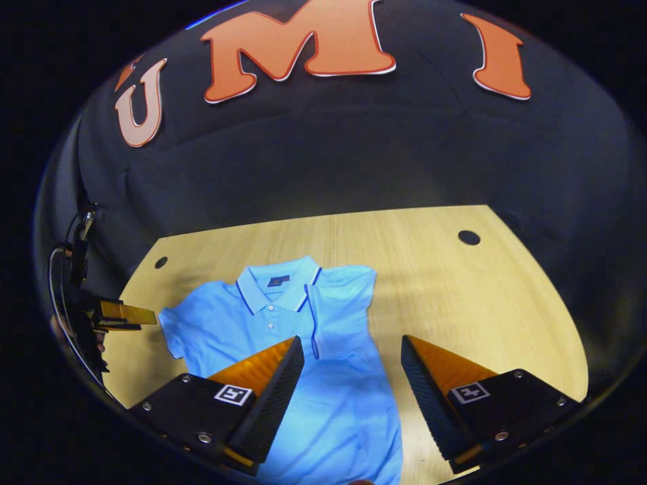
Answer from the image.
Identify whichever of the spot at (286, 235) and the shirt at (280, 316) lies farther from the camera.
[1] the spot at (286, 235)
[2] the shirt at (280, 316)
1
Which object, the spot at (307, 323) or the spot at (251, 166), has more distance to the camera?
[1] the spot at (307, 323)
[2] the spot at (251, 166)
2
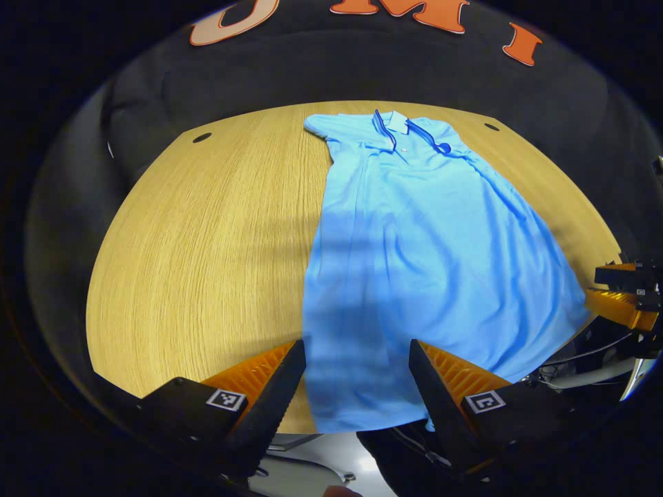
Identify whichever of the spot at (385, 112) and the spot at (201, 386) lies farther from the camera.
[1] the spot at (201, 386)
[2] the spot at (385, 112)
2
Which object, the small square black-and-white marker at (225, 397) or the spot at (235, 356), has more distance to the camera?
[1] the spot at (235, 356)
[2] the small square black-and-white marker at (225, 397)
1
